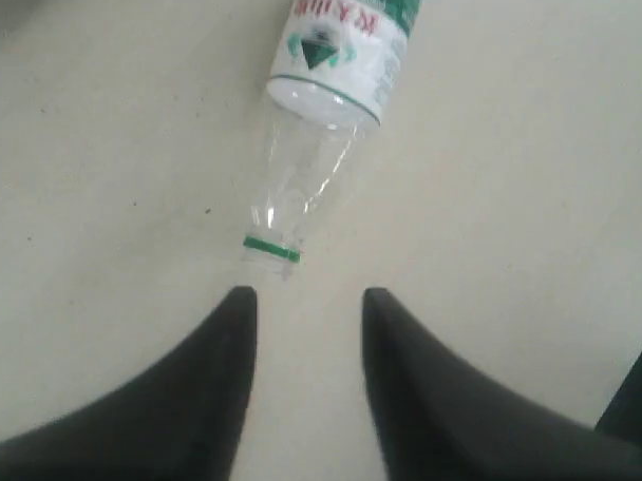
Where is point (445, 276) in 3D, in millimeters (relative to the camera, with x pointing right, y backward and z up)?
(81, -341, -24)

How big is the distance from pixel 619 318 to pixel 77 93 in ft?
1.26

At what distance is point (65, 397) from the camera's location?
0.28 m

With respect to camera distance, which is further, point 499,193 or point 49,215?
point 499,193

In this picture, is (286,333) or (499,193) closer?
(286,333)

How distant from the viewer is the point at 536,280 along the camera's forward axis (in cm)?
36.1

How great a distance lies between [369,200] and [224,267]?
99 mm

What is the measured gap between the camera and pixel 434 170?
0.34 m

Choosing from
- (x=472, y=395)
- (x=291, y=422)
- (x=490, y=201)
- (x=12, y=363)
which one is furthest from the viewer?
(x=490, y=201)

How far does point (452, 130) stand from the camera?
1.139ft

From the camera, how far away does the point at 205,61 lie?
30.2 cm

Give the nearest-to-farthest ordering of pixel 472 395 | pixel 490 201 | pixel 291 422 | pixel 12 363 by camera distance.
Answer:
pixel 472 395 → pixel 12 363 → pixel 291 422 → pixel 490 201

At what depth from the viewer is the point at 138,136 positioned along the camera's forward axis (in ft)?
0.95

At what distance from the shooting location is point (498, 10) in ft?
1.19

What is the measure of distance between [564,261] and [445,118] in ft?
0.43

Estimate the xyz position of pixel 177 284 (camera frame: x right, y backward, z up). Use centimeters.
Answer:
(-8.0, -29.4, -2.4)

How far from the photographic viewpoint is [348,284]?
1.057 ft

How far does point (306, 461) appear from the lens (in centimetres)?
31.1

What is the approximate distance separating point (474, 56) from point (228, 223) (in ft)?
0.67

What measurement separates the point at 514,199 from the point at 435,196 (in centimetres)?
6.1

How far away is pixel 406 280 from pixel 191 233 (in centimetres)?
13.6

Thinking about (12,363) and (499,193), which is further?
(499,193)

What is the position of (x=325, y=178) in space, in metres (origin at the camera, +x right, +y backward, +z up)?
(0.003, -0.320, 0.038)
